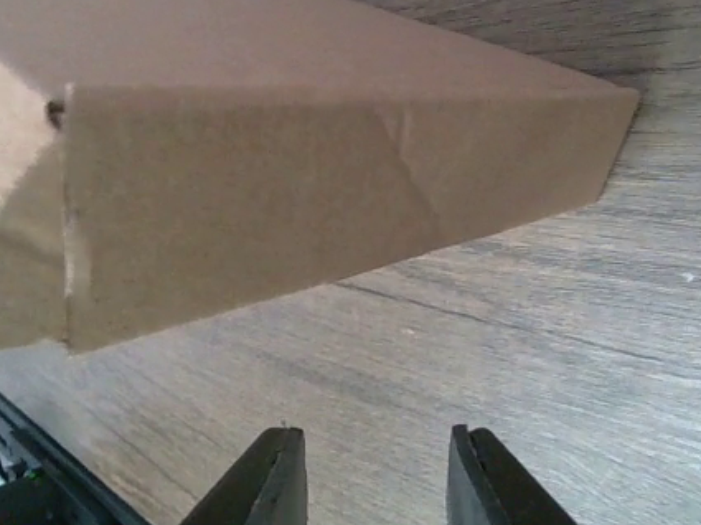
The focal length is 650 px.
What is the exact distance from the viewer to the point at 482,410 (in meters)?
0.20

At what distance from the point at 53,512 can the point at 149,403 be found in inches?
7.33

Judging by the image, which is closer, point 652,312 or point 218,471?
point 652,312

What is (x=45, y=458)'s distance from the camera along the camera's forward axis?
1.707ft

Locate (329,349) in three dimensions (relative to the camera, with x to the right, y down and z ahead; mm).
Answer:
(-8, 33, 249)

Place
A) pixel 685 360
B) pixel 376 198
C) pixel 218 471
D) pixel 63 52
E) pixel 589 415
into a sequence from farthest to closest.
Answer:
1. pixel 218 471
2. pixel 589 415
3. pixel 685 360
4. pixel 376 198
5. pixel 63 52

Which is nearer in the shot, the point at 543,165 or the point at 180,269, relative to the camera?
the point at 180,269

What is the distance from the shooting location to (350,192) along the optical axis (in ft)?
0.31

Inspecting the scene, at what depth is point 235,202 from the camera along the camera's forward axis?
0.267 feet

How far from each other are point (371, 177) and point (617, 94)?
2.95 inches

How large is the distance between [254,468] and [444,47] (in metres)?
0.11

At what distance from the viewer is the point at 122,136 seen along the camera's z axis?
6.7 cm

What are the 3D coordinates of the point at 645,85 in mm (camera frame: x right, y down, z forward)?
(70, -42, 148)

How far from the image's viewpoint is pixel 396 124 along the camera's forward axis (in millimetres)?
95

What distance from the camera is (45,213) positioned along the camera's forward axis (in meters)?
0.07

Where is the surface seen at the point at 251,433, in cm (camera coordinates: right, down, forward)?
(-4.5, 7.8, 30.0)

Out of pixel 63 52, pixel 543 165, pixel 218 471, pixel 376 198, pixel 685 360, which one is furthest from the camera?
pixel 218 471

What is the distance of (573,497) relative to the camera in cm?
18.1

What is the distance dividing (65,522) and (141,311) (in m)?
0.48

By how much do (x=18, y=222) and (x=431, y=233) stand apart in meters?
0.07

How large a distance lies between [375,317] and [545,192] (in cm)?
10.2

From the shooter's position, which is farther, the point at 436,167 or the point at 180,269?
the point at 436,167

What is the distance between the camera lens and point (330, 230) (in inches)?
3.78
